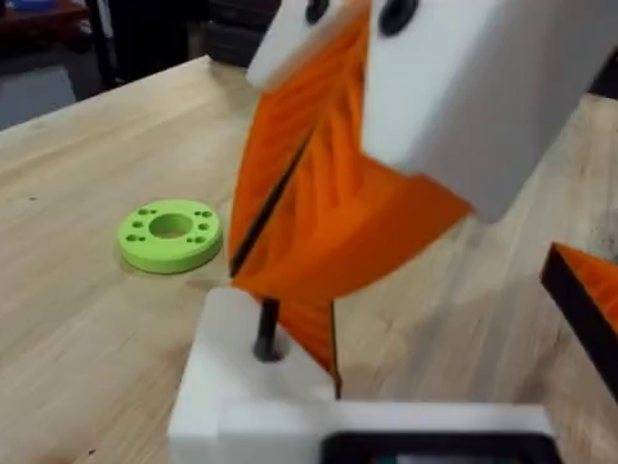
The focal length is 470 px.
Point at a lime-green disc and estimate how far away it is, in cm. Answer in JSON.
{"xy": [171, 230], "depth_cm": 44.3}
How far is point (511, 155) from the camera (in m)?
0.101
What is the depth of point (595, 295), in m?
0.111
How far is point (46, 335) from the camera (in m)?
0.344
